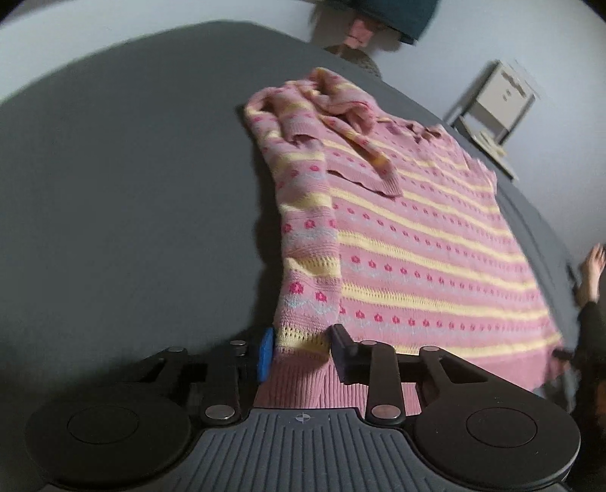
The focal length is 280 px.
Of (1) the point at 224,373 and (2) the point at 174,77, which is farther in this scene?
(2) the point at 174,77

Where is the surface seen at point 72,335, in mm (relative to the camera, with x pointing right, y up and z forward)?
(-134, -40, 123)

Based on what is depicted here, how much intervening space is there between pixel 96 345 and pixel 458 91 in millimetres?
2090

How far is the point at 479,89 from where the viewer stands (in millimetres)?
1319

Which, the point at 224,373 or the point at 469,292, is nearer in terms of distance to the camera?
the point at 224,373

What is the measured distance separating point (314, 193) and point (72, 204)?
0.634ft

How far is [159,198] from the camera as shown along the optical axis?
19.6 cm

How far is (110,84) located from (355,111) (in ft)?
1.076

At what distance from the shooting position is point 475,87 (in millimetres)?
1316

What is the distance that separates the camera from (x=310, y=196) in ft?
0.709

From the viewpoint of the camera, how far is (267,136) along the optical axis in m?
0.262

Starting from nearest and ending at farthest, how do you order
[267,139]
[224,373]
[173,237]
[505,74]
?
[224,373]
[173,237]
[267,139]
[505,74]

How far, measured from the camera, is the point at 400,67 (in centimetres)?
141.2

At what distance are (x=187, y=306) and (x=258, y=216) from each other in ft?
0.314

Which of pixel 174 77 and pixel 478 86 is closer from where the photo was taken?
pixel 174 77

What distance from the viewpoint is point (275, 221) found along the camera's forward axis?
0.751 feet

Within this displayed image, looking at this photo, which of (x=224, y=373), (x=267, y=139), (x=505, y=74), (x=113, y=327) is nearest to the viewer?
(x=224, y=373)

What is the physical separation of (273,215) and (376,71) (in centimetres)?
180.4

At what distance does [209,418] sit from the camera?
0.059m

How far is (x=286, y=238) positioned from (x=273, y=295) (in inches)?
1.69

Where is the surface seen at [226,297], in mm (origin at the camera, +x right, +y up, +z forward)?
(-48, -20, 179)

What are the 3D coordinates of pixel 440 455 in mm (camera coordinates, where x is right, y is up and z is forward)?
(29, -39, 43)

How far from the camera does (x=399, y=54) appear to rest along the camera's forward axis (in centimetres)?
134.3
